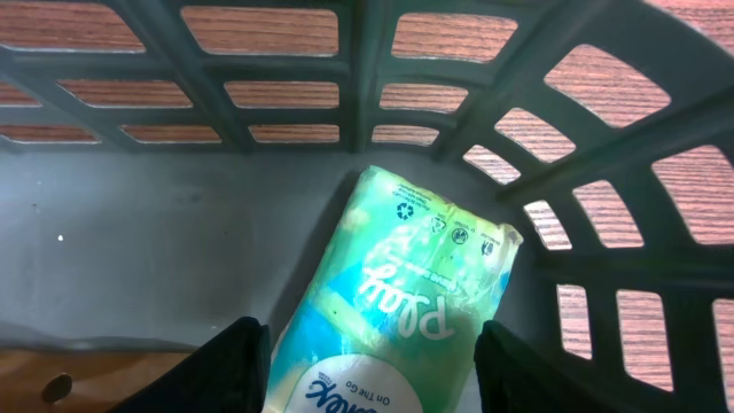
Find the depth of the spot at x=383, y=78. (Unit: inches) Number only. 3.1
Find the depth of the spot at x=217, y=31. (Unit: inches) Number only. 6.6
Find the depth of the spot at x=615, y=318. (Unit: inches) Number only. 3.7
Find the depth of the spot at x=290, y=364. (Unit: inches) Number only. 4.0
Find the depth of the spot at x=458, y=319. (Unit: inches) Number only. 4.0
Find the depth of the spot at x=201, y=316. (Unit: inches) Number only. 4.9
